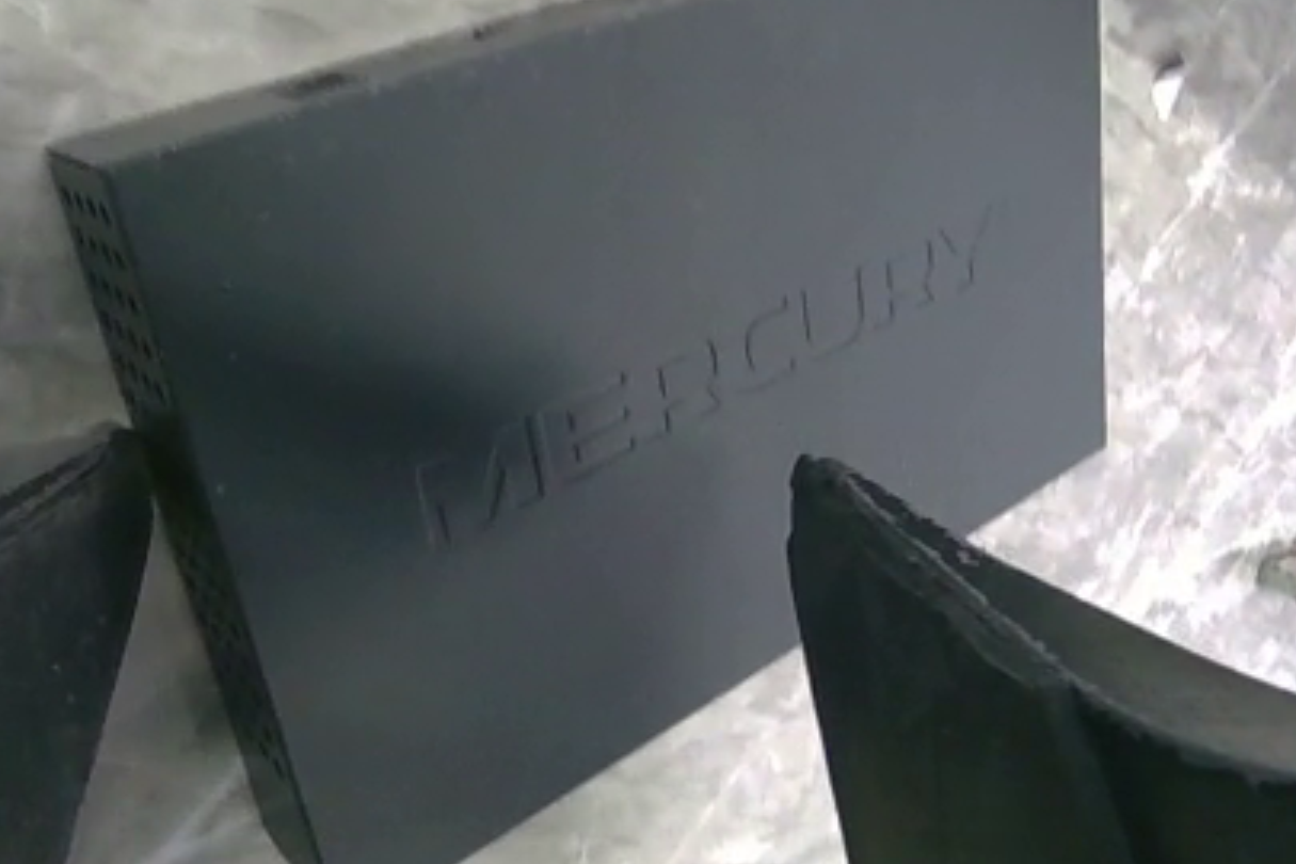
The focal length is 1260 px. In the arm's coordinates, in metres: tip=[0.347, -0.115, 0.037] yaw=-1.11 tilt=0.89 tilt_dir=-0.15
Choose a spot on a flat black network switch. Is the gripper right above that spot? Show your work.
Flat black network switch: pixel (616, 385)
Spot straight below the gripper: (462, 476)
Offset right in the picture ≈ 0.022 m
Offset up in the picture ≈ 0.008 m
Picture right, in the arm's axes = (cos(yaw), sin(yaw)) = (cos(-1.11), sin(-1.11)) = (0.445, -0.896)
Picture up, in the arm's axes = (-sin(yaw), cos(yaw)) = (0.896, 0.445)
Move = offset right * picture right + offset up * picture up = 0.022 * (0.445, -0.896) + 0.008 * (0.896, 0.445) = (0.017, -0.016) m
New position = tip + move = (0.347, -0.115) + (0.017, -0.016) = (0.364, -0.131) m
Distance to move = sqrt(0.017^2 + (-0.016)^2) = 0.023 m
Lined up (within 0.02 m)? 0.023 >= 0.02, so no
